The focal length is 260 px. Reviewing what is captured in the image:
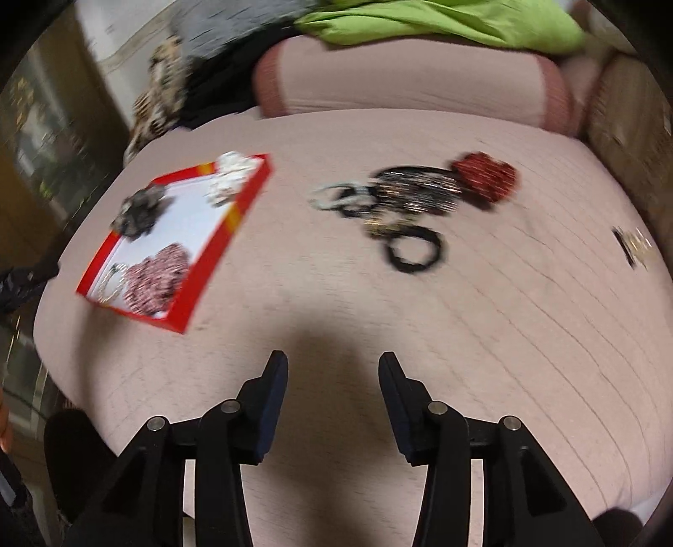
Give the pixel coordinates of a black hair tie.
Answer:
(414, 248)

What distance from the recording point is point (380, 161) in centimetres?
31.5

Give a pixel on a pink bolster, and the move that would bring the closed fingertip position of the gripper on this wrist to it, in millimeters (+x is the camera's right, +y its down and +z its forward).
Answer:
[412,80], offset (171, -487, 268)

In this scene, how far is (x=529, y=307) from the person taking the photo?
172 mm

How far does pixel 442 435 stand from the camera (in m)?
0.06

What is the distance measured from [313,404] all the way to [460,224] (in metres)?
0.22

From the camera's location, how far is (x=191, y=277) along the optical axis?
216mm

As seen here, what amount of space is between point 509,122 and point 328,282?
535 mm

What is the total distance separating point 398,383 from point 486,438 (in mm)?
40

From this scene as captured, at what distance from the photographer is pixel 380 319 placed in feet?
0.64

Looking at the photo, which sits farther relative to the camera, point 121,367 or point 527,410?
point 121,367

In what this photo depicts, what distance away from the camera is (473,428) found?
0.07 m

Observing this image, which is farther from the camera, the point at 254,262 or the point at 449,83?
the point at 449,83

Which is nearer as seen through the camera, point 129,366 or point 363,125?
point 129,366

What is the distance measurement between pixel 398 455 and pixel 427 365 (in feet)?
0.21

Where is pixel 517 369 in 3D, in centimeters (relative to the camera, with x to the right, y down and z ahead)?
(13.6, 5.8, 14.9)

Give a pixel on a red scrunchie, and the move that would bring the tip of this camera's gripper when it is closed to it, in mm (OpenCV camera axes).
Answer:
(483, 177), offset (157, -155, 89)

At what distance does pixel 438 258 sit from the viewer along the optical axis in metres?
0.22

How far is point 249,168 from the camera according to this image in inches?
11.77

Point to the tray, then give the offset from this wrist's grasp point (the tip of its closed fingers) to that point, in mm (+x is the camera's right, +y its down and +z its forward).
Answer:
[219,248], offset (-121, -81, 125)

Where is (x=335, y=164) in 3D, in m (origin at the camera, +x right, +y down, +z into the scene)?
(0.005, -0.173, 0.326)
